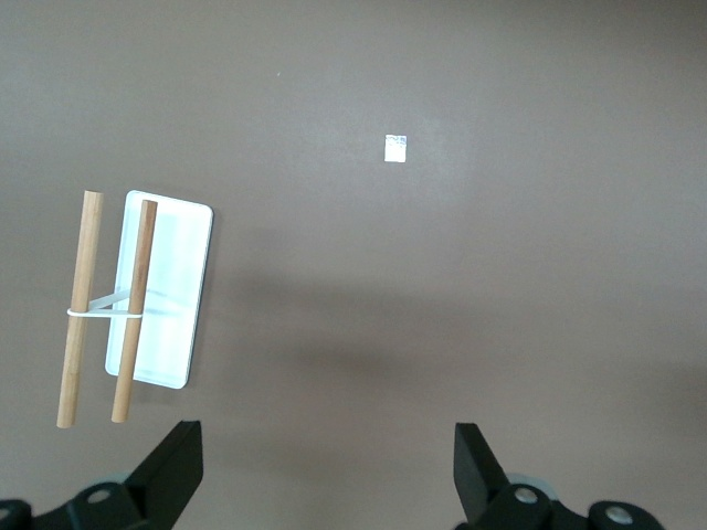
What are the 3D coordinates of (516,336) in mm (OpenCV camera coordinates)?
(198, 83, 531)

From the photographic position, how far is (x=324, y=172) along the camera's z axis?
1.668 feet

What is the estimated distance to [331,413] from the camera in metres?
0.551

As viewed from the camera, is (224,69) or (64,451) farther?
(64,451)

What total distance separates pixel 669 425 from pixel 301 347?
48.2cm

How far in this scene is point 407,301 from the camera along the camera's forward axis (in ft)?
1.733

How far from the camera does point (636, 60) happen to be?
484 mm

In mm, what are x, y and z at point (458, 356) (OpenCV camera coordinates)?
(128, 108, 536)

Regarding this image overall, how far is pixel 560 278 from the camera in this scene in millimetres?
520

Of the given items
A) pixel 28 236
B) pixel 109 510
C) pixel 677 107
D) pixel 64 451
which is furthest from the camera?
pixel 64 451

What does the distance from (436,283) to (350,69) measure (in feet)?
0.890

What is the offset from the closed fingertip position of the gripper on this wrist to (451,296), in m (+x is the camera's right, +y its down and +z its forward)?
(0.126, -0.030, 0.362)

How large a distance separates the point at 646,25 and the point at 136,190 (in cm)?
62.1

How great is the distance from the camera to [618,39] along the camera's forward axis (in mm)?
481

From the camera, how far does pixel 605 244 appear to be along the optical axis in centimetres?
51.3

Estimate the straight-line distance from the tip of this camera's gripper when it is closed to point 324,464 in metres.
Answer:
0.444

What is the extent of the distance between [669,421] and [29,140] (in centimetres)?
86.9

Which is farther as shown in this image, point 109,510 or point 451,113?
point 451,113

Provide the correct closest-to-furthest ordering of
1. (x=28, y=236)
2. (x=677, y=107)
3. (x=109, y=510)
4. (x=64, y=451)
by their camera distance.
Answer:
(x=109, y=510) < (x=677, y=107) < (x=28, y=236) < (x=64, y=451)

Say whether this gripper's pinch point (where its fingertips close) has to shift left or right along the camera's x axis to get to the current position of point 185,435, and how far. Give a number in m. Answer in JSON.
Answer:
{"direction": "left", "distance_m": 0.045}

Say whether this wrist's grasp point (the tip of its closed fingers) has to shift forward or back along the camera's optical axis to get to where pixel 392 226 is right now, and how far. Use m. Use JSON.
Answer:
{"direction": "forward", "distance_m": 0.351}

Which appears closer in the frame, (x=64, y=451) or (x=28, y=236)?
(x=28, y=236)

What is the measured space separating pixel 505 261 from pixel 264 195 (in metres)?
0.301

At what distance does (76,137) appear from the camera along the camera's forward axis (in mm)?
509

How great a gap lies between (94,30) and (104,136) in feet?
0.390

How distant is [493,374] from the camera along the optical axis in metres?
0.539

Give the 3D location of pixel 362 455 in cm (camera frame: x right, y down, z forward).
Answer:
(0.8, 24.3, 55.9)
